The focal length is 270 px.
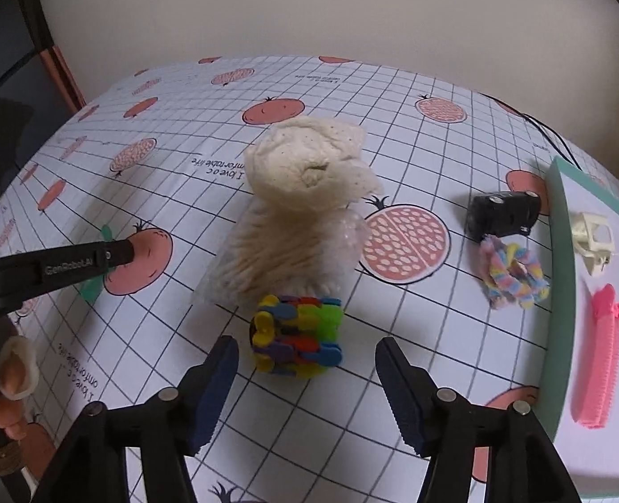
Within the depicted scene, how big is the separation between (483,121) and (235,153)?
0.294 meters

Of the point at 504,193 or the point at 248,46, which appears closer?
the point at 504,193

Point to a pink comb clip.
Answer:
(600,364)

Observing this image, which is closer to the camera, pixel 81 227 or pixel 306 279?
pixel 306 279

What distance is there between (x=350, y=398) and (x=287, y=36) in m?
0.607

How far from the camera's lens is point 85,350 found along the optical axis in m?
0.147

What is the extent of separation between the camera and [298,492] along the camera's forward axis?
0.100 metres

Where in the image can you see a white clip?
(593,239)

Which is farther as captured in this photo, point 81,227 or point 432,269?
point 81,227

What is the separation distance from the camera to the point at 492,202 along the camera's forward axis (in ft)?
0.489

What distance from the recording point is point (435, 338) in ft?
0.460

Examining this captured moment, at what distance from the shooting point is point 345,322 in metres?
0.151

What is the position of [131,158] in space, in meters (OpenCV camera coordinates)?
(-0.218, -0.119, 0.273)

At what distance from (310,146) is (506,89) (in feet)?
1.395

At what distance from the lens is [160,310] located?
16.2 cm

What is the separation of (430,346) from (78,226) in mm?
343

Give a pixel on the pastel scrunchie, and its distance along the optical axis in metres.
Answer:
(513, 277), 0.127 metres

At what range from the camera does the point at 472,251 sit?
168 mm

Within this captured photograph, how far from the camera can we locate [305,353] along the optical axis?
0.112 meters

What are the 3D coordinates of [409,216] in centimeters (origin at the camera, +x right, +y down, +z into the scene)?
(7.2, -2.6, 18.8)
